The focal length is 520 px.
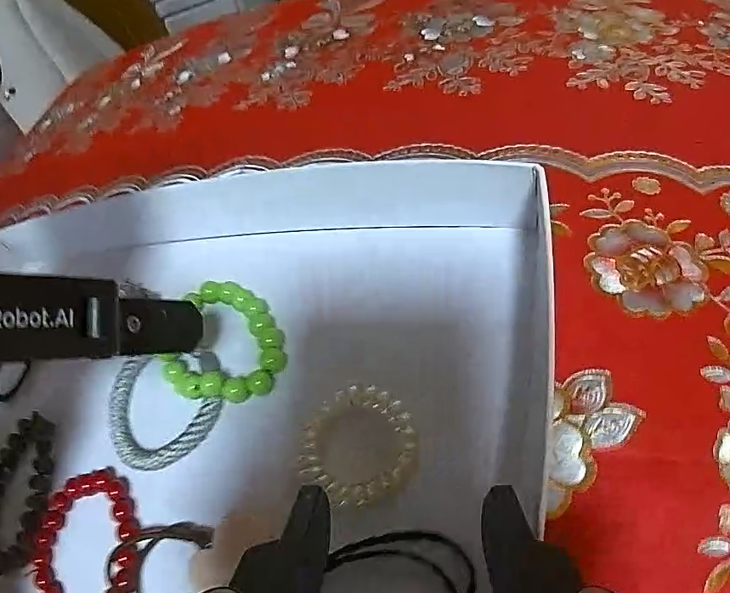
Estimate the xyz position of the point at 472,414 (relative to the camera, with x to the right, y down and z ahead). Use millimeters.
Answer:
(35, 38, 164)

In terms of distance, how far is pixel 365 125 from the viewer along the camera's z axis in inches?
10.70

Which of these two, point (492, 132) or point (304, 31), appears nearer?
point (492, 132)

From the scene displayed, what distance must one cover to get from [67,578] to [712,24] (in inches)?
18.88

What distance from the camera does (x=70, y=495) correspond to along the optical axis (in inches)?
7.28

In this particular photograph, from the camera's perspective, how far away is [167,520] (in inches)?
6.75

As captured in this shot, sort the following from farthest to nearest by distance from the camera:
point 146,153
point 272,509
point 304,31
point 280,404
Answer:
point 304,31 → point 146,153 → point 280,404 → point 272,509

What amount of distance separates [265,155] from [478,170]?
140mm

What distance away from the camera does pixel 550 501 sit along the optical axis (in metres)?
0.14

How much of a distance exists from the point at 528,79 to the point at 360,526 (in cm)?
23.9

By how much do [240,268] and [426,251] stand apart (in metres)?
0.08

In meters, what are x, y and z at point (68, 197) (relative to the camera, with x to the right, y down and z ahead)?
(-0.219, -0.080, 0.341)

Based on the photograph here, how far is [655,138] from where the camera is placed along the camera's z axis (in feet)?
0.70

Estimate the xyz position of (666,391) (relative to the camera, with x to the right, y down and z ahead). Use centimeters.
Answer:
(9.9, 2.9, 15.0)

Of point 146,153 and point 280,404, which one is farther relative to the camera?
point 146,153

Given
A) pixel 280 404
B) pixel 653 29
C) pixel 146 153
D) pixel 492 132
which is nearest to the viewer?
pixel 280 404

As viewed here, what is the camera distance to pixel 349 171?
0.20 m

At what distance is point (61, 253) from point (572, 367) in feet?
0.95

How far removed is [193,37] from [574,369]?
461 millimetres

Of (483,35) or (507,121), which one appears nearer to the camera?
(507,121)

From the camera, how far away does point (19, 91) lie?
698mm

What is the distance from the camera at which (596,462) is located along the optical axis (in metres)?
0.14

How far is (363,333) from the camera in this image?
194mm
